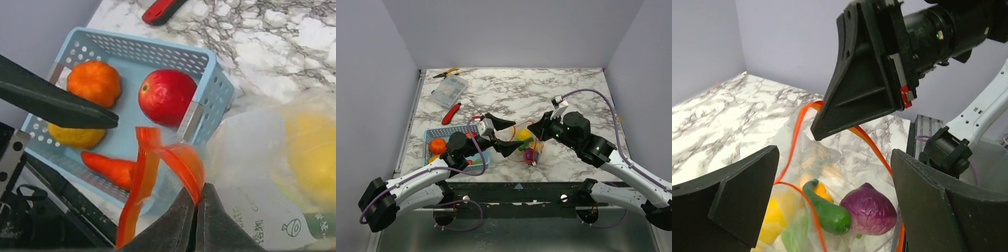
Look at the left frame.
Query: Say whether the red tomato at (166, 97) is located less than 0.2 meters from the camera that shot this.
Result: Nope.
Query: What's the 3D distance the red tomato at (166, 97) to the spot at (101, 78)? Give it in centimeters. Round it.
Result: Approximately 15 centimeters.
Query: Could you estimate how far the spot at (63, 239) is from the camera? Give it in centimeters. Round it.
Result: 54 centimeters or so.
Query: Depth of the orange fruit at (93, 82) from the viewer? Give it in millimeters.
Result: 550 millimeters from the camera.
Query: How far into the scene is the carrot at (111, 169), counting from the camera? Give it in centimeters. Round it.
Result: Roughly 50 centimeters.
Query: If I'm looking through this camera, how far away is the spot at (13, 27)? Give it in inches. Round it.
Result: The depth is 27 inches.
